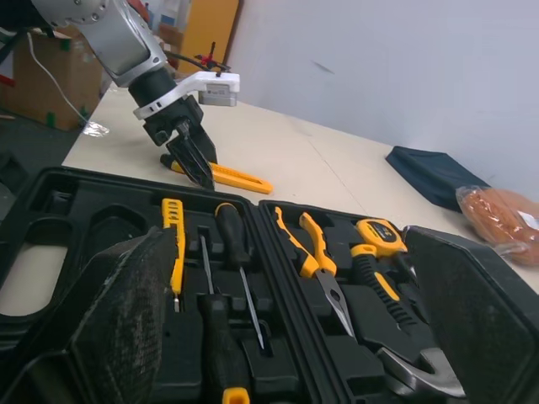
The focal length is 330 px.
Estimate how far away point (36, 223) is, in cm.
22.5
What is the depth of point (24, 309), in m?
0.195
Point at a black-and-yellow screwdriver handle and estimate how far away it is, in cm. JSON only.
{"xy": [225, 362], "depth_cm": 18.8}
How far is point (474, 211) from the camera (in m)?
0.546
